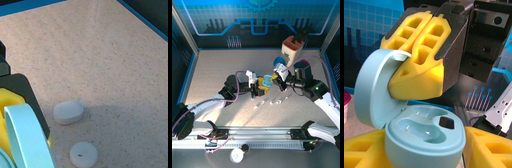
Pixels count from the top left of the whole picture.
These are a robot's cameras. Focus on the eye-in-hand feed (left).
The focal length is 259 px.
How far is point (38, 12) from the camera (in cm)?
74.2
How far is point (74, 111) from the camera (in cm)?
49.5
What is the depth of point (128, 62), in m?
0.62
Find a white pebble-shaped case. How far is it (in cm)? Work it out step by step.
Pixel: (68, 111)
Edges: (53, 115), (84, 110)
Apparent span = √((84 − 53)² + (115 − 110)²) = 31 px
Actual span ≈ 6.1 cm
Depth = focal length × actual span / apparent span = 259 × 6.1 / 31 = 51.0 cm
